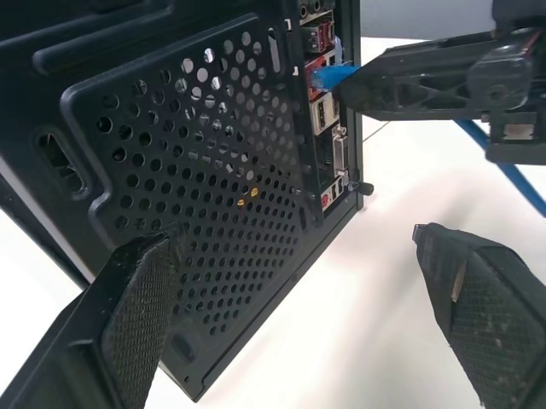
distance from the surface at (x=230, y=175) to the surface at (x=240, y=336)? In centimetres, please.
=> about 9.6 centimetres
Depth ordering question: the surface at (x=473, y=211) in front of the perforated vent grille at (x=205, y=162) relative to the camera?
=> no
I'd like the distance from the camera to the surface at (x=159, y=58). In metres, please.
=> about 0.105 metres
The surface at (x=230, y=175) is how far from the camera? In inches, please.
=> about 5.7 inches
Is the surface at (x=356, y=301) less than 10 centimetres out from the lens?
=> no
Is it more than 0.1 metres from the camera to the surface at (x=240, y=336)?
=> yes
